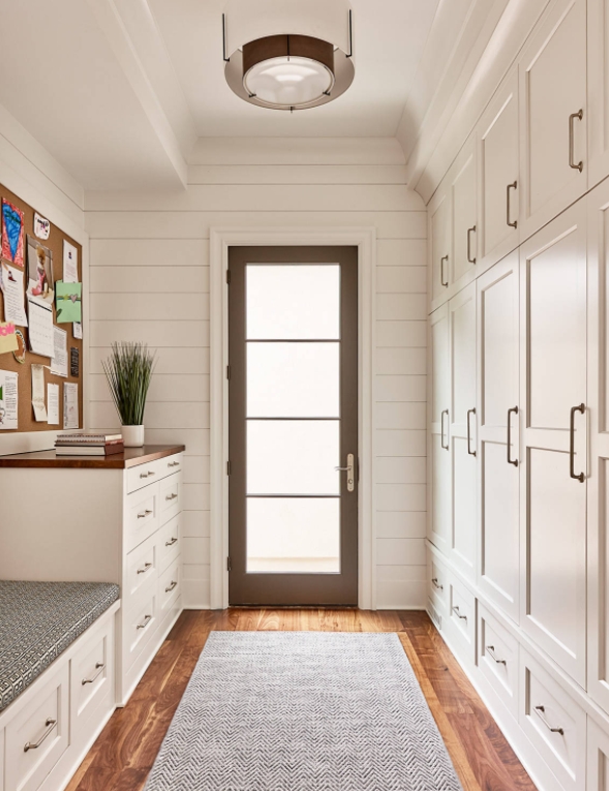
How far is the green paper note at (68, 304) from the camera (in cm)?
321.3
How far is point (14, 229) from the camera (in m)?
2.670
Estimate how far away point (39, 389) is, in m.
2.947
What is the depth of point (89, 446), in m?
2.605
